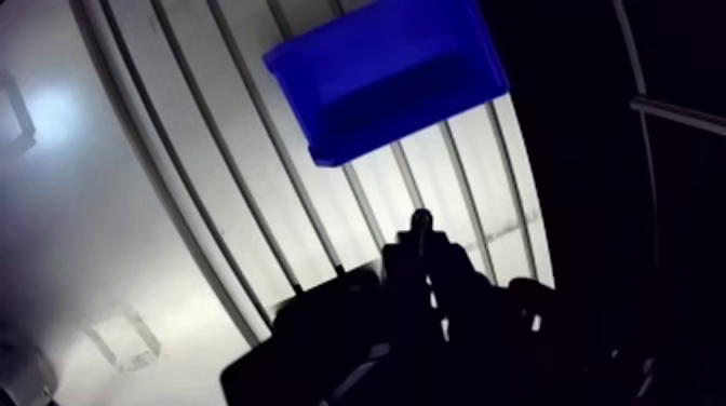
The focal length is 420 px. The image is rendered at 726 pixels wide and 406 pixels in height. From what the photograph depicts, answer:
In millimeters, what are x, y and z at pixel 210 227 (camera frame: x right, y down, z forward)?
(-141, 21, 410)

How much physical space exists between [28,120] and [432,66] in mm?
420

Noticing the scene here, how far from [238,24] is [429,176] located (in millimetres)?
230

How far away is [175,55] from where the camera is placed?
346 millimetres

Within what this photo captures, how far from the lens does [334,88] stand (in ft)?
1.184

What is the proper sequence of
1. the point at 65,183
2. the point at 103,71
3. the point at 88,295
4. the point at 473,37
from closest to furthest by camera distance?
the point at 473,37 < the point at 103,71 < the point at 65,183 < the point at 88,295

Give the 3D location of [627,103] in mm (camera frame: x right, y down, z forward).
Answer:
(1095, -408, 1317)

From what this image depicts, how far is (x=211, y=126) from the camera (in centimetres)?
37.5

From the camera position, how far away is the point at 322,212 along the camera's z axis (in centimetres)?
40.4

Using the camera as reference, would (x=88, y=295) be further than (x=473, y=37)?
Yes

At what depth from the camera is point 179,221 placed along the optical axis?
1.297ft

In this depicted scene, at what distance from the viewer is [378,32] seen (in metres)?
0.345

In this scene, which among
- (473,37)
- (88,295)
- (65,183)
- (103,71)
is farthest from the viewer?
(88,295)

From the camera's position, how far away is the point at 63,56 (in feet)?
1.057

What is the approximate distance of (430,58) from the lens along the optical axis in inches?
13.95

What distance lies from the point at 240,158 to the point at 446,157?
0.197 metres

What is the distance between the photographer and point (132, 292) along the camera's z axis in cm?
41.5

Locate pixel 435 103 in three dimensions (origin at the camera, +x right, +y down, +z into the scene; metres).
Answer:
(0.072, -0.085, 0.326)

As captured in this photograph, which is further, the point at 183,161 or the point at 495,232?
the point at 495,232

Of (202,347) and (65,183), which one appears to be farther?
(202,347)

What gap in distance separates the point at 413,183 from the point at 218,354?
0.968 ft

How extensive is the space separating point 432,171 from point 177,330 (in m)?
0.332

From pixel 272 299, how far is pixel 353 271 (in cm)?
9.4
